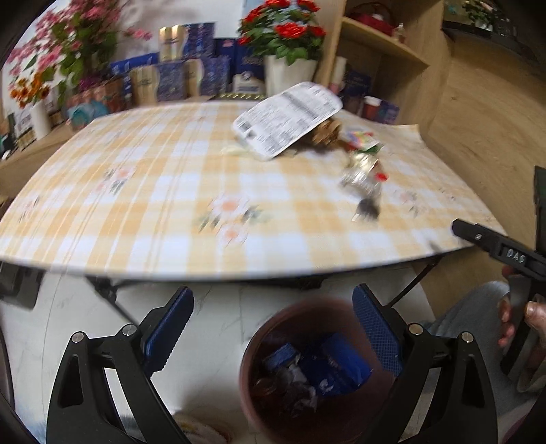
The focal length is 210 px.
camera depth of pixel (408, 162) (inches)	16.4
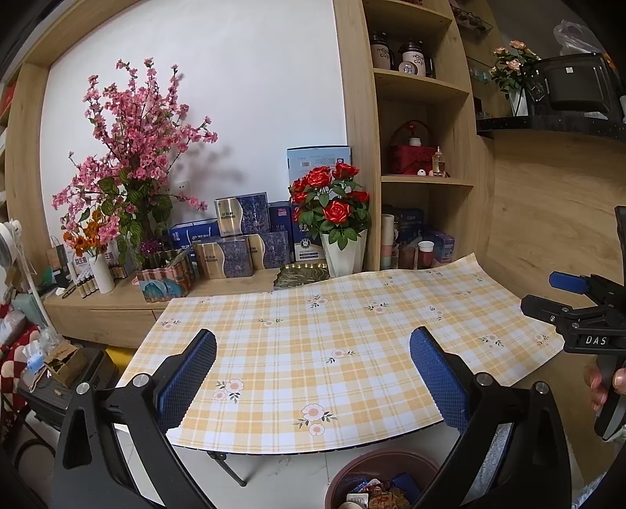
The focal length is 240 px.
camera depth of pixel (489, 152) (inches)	27.1
